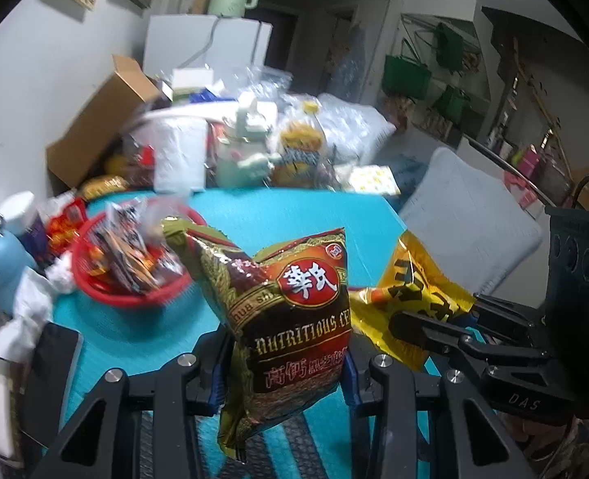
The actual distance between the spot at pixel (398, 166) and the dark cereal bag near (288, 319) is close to 195.7cm.
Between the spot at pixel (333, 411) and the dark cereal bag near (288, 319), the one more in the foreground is the dark cereal bag near (288, 319).
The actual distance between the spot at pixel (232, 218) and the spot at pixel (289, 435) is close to 32.1cm.
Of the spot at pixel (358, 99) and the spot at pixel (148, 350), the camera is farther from the spot at pixel (358, 99).
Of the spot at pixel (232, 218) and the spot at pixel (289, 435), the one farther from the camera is the spot at pixel (232, 218).
